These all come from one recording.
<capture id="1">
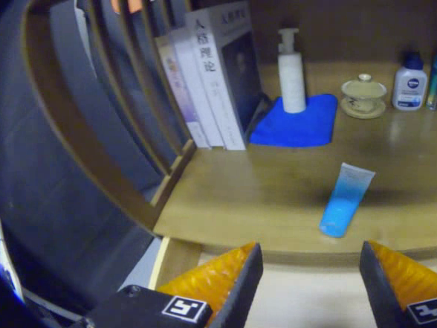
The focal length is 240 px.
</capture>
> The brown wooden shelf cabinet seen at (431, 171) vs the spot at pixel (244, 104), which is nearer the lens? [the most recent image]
the brown wooden shelf cabinet seen at (431, 171)
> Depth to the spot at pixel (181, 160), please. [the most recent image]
405 mm
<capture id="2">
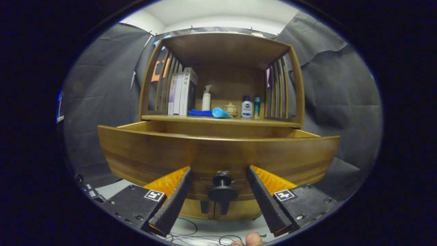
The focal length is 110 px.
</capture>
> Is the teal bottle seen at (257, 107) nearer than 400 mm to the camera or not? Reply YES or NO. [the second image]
NO
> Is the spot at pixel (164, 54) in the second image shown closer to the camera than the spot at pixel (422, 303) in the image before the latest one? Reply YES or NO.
NO
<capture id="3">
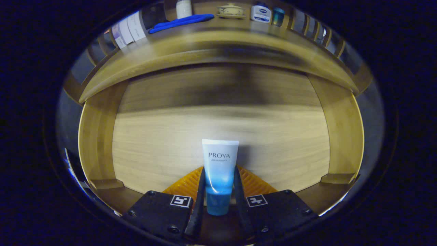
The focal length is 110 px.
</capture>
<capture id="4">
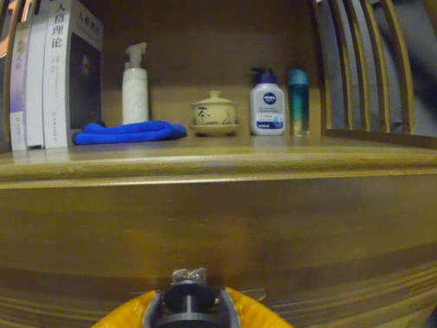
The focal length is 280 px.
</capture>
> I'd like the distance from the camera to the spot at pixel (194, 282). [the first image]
106 mm
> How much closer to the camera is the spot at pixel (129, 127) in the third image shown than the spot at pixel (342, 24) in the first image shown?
146 mm
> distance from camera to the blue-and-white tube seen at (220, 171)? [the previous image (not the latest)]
117 mm
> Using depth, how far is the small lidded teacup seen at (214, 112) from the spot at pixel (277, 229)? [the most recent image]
308 mm
